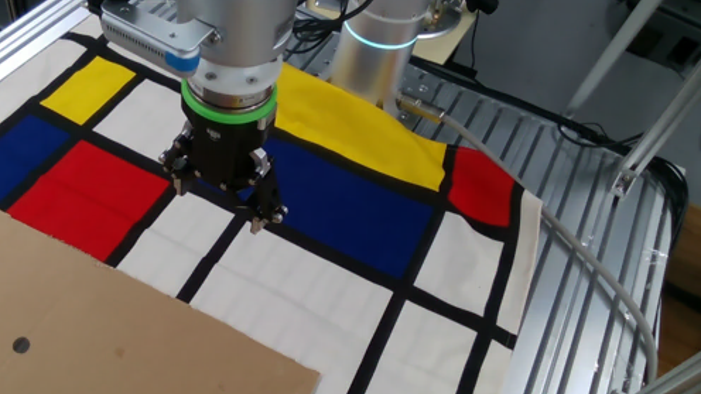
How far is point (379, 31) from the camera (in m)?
0.995
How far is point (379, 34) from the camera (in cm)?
99.9
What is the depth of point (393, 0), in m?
0.951
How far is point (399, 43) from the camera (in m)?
1.012
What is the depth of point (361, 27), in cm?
100.9
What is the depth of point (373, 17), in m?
0.982
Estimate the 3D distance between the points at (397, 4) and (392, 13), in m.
0.016
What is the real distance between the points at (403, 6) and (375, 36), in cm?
6.5
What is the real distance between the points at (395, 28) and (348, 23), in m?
0.085
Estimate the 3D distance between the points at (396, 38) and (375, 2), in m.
0.071
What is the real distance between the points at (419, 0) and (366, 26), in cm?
8.7
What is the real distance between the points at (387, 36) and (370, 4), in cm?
5.7
